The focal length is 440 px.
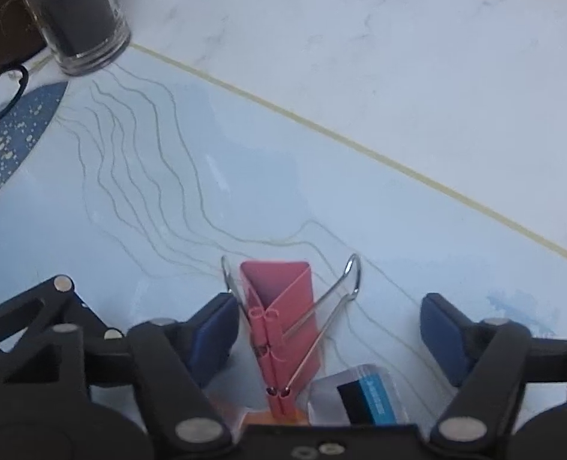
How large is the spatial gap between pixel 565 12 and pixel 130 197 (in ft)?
1.120

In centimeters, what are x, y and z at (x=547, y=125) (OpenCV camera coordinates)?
(15.1, -5.9, 21.9)

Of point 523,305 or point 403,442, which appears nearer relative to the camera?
point 403,442

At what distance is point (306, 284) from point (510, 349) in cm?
7.9

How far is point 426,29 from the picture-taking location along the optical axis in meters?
0.273

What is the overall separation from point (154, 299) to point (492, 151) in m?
0.188

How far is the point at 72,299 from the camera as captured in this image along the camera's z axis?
15.5 centimetres

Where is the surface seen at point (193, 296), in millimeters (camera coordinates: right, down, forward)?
(-42, 31, 204)

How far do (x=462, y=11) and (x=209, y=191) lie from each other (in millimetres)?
223

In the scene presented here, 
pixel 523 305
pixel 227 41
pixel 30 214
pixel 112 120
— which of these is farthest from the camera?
pixel 227 41

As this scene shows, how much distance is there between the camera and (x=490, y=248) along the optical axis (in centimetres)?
19.1

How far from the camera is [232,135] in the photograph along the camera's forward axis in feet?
0.816

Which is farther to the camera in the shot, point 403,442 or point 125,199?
point 125,199

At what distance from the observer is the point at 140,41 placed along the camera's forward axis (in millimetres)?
315

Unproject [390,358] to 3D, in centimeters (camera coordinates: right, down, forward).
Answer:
(4.3, 5.4, 17.6)

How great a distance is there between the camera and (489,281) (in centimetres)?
18.4

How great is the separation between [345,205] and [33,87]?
0.278 m

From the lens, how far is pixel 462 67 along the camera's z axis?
0.821ft

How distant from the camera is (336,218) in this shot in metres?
0.212

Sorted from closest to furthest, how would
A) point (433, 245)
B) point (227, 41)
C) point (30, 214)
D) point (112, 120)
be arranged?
point (433, 245) → point (30, 214) → point (112, 120) → point (227, 41)

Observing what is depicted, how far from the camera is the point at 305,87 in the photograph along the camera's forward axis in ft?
0.852

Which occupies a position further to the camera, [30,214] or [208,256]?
[30,214]

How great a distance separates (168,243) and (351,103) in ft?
0.420
